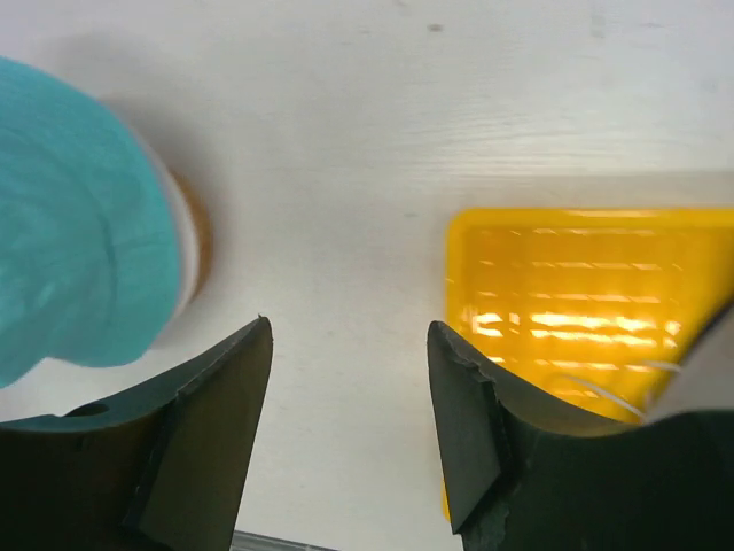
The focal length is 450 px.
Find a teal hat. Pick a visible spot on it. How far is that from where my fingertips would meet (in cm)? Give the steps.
Where the fingertips would meet: at (348, 332), depth ≈ 14.9 cm
Teal hat: at (90, 266), depth ≈ 29.1 cm
Ahead = object depth − fingertip depth = 29.1 − 14.9 = 14.2 cm
Right of the fingertips ≈ -17.5 cm
Down from the fingertips ≈ -2.7 cm
Straight-line distance = √(ahead² + right² + down²) = √(14.2² + (-17.5)² + (-2.7)²) = 22.7 cm
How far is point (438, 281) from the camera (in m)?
0.375
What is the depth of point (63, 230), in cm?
27.7
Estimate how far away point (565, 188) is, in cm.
33.4
